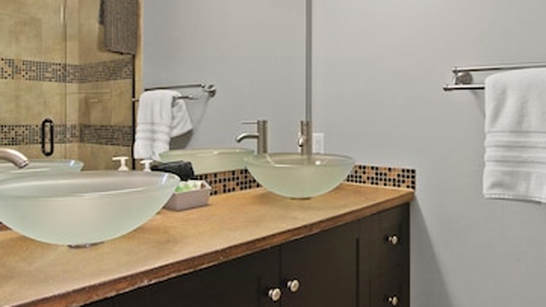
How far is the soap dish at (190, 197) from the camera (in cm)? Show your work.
Edge pixels: (165, 205), (210, 196)
True size ≈ 14.6 cm
Size in pixels = √((210 - 165)² + (205 - 196)²) = 46 px
Focal length ≈ 460 px
Depth = focal length × true size / size in pixels = 460 × 14.6 / 46 = 146.0 cm
